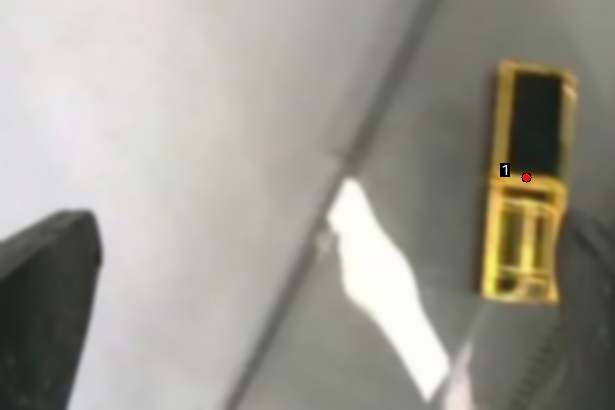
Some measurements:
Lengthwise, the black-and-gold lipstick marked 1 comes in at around 7.4cm.
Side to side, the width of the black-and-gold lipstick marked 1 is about 2.5cm.
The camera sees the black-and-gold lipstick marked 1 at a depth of 29.2cm.
